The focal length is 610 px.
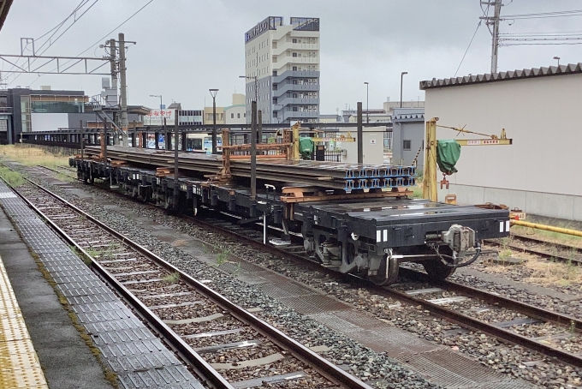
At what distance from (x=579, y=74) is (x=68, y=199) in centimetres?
1841

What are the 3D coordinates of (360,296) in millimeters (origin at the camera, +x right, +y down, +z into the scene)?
(1077, 1565, 9398)

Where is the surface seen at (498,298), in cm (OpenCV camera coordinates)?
(301, 151, 883)

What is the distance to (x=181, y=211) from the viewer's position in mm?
19234

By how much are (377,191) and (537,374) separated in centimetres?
562

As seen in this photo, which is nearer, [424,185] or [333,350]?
[333,350]

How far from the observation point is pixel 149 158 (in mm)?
22281

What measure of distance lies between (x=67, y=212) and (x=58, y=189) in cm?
859

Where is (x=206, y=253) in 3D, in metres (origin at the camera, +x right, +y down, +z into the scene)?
(-1.81, 1.26, 13.08)

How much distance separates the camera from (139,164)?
2533 centimetres

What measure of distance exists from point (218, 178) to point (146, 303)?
6.47m

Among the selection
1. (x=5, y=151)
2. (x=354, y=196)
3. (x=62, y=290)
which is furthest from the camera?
(x=5, y=151)

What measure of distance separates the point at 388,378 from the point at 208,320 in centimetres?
297

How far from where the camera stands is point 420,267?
11.5m

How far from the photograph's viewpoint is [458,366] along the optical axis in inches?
255

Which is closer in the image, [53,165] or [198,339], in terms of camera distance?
[198,339]

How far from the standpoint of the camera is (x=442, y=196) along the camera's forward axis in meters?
20.9

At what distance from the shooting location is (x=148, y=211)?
2056 cm

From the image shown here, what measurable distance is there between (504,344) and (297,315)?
105 inches

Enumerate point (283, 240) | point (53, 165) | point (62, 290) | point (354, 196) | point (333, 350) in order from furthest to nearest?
point (53, 165) > point (283, 240) > point (354, 196) > point (62, 290) > point (333, 350)

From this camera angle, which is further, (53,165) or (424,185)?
(53,165)

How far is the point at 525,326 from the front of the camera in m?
7.87

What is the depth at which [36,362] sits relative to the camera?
519cm
